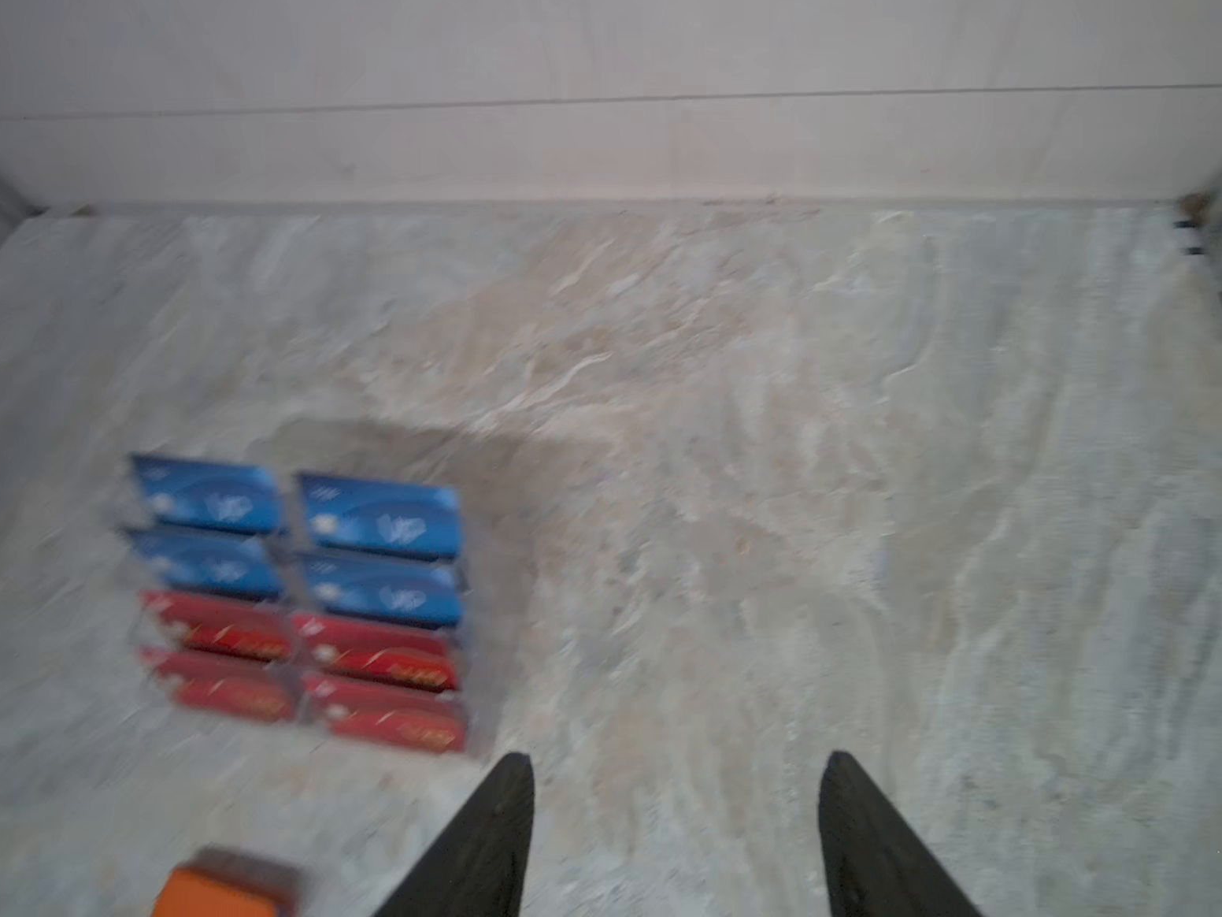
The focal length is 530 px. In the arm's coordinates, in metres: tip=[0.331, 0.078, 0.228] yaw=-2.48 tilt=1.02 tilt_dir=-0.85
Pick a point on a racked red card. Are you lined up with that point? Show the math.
Racked red card: at (360, 649)
Spot straight below the gripper: (701, 811)
Offset right in the image: about -0.172 m
Offset up in the image: about 0.068 m
Image right, in the arm's axes = (cos(yaw), sin(yaw)) = (cos(-2.48), sin(-2.48)) = (-0.789, -0.614)
Image up, in the arm's axes = (-sin(yaw), cos(yaw)) = (0.614, -0.789)
Move = offset right * image right + offset up * image up = -0.172 * (-0.789, -0.614) + 0.068 * (0.614, -0.789) = (0.177, 0.052) m
Target = tip + move = (0.331, 0.078) + (0.177, 0.052) = (0.508, 0.130) m
Length of the move = sqrt(0.177^2 + 0.052^2) = 0.184 m
Lined up (within 0.02 m)? 0.184 >= 0.02, so no
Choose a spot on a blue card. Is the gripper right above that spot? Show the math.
Blue card: at (360, 514)
Spot straight below the gripper: (701, 811)
Offset right in the image: about -0.161 m
Offset up in the image: about 0.118 m
Image right, in the arm's axes = (cos(yaw), sin(yaw)) = (cos(-2.48), sin(-2.48)) = (-0.789, -0.614)
Image up, in the arm's axes = (-sin(yaw), cos(yaw)) = (0.614, -0.789)
Move = offset right * image right + offset up * image up = -0.161 * (-0.789, -0.614) + 0.118 * (0.614, -0.789) = (0.199, 0.006) m
Target = tip + move = (0.331, 0.078) + (0.199, 0.006) = (0.530, 0.084) m
Length of the move = sqrt(0.199^2 + 0.006^2) = 0.199 m
Lined up (within 0.02 m)? 0.199 >= 0.02, so no
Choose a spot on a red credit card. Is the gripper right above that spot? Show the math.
Red credit card: at (208, 682)
Spot straight below the gripper: (701, 811)
Offset right in the image: about -0.274 m
Offset up in the image: about 0.060 m
Image right, in the arm's axes = (cos(yaw), sin(yaw)) = (cos(-2.48), sin(-2.48)) = (-0.789, -0.614)
Image up, in the arm's axes = (-sin(yaw), cos(yaw)) = (0.614, -0.789)
Move = offset right * image right + offset up * image up = -0.274 * (-0.789, -0.614) + 0.060 * (0.614, -0.789) = (0.253, 0.121) m
Target = tip + move = (0.331, 0.078) + (0.253, 0.121) = (0.584, 0.199) m
Length of the move = sqrt(0.253^2 + 0.121^2) = 0.280 m
Lined up (within 0.02 m)? 0.280 >= 0.02, so no
